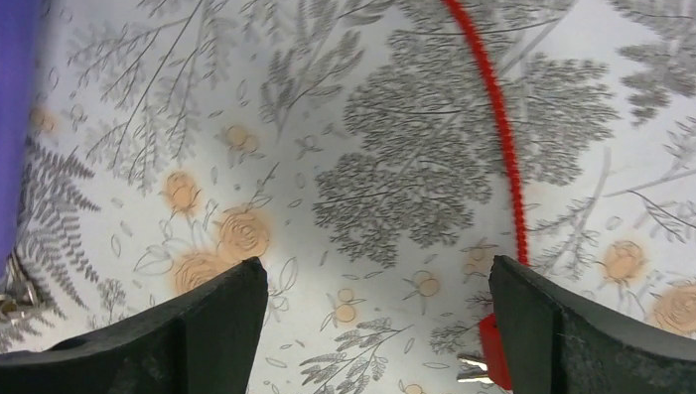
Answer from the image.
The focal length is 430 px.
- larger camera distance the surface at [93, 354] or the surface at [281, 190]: surface at [281, 190]
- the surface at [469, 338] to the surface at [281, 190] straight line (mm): 124
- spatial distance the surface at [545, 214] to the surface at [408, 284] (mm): 75
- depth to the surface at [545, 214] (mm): 192
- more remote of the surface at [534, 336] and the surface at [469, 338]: surface at [469, 338]
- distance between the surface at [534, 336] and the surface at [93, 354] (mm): 93
